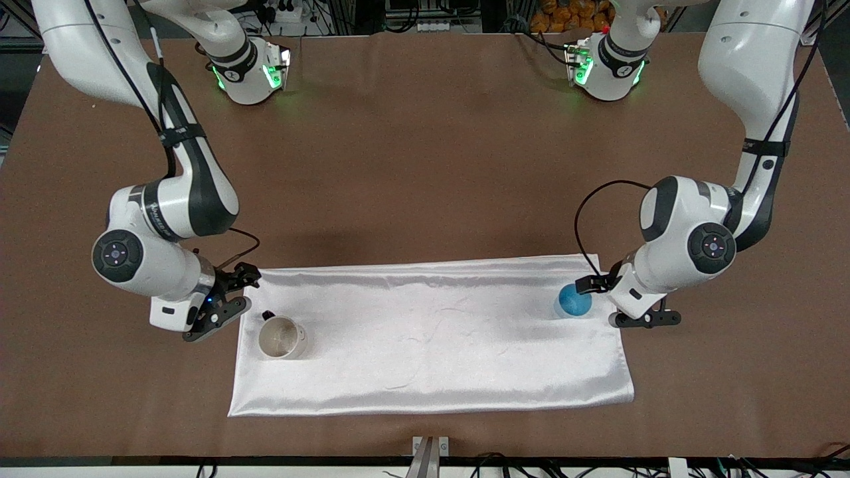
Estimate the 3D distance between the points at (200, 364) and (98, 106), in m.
0.87
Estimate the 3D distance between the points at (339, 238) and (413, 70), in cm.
55.5
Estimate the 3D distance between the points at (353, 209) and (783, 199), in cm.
113.4
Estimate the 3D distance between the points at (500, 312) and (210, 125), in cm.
96.9
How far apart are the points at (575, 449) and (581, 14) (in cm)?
201.2
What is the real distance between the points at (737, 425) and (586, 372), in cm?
33.8
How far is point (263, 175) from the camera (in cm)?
120.3
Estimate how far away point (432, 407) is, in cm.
96.3
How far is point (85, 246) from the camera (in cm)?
114.0
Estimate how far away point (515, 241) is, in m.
1.11
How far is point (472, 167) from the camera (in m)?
1.19
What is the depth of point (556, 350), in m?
1.01
